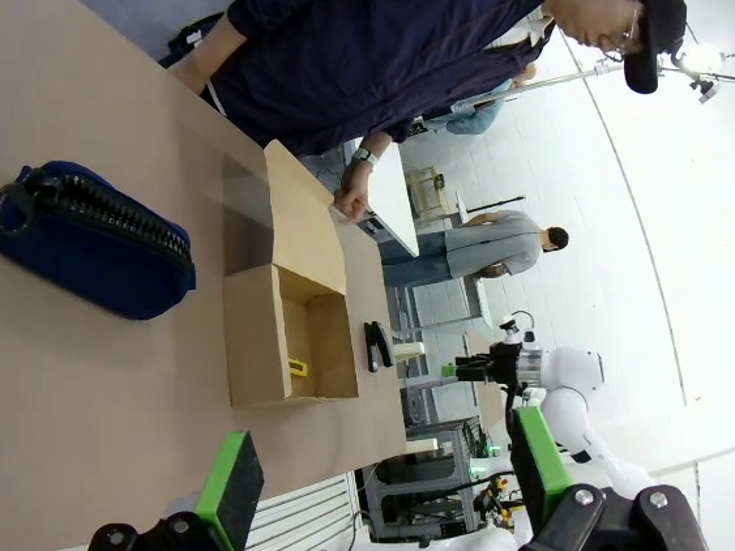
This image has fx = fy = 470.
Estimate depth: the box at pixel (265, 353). 0.60 meters
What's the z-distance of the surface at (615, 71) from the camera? 4.38 meters
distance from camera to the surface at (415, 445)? 1.57 meters
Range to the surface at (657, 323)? 3.64 meters
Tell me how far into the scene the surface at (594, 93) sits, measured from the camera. 4.41 meters
